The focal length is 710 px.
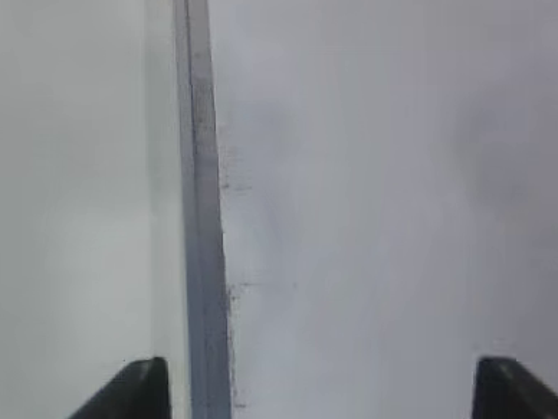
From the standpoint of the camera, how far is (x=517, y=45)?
375 millimetres

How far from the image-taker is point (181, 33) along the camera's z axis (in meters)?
0.354

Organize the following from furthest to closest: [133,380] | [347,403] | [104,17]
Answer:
1. [104,17]
2. [347,403]
3. [133,380]

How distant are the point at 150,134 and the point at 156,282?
0.234 feet

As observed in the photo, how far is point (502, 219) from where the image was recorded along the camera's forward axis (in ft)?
1.102

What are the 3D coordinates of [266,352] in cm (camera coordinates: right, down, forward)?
(-0.5, 6.1, 30.0)

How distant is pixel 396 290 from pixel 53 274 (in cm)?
14.8

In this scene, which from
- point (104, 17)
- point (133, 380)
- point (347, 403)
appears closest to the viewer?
point (133, 380)

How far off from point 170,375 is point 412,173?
0.146 metres

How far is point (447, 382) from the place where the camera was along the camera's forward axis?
304 millimetres

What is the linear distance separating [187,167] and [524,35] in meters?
0.195

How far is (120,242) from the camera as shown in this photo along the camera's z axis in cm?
31.1

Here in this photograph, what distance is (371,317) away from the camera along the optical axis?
0.310m

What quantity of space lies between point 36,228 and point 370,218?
147 mm

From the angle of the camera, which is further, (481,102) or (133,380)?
(481,102)

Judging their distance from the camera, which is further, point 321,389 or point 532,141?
point 532,141

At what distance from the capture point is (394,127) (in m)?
0.348

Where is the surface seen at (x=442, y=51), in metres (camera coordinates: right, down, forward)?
(0.085, -0.082, 0.368)

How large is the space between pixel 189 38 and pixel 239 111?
0.153 feet

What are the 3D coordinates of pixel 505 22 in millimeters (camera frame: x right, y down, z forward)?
(122, -101, 380)

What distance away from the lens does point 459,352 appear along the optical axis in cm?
30.9

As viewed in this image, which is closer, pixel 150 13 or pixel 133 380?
pixel 133 380

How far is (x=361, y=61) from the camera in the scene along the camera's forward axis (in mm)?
360
